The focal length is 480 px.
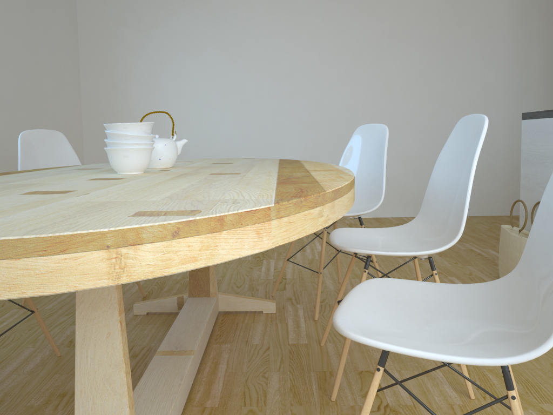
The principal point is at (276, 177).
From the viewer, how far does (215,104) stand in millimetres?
4891

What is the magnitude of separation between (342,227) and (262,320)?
2375 millimetres

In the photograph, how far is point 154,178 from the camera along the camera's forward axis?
4.19 feet

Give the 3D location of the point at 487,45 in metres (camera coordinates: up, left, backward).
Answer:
(1.33, -2.13, -4.82)

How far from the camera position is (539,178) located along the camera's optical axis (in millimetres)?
2493

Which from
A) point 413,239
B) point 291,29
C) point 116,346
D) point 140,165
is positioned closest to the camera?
point 116,346

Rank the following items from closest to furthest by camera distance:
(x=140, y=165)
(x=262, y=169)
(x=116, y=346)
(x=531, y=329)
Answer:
(x=531, y=329)
(x=116, y=346)
(x=140, y=165)
(x=262, y=169)

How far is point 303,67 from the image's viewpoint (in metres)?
4.85

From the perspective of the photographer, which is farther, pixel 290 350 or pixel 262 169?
pixel 290 350

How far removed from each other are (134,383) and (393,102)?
3932mm

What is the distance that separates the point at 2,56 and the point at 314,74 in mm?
2754

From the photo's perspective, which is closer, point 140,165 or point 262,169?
point 140,165

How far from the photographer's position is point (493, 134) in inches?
193

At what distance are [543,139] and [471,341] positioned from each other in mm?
1937

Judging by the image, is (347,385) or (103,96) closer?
(347,385)

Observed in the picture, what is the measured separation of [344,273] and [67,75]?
3.34m

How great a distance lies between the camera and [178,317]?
1.99 m

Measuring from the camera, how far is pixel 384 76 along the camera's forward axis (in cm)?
485

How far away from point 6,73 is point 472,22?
4.24 metres

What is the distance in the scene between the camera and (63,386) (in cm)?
163

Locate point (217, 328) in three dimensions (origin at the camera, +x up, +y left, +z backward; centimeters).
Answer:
(-67, 26, -211)

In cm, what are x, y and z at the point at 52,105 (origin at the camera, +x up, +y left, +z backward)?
(65, 201, -427)

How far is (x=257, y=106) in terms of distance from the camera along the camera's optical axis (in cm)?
489
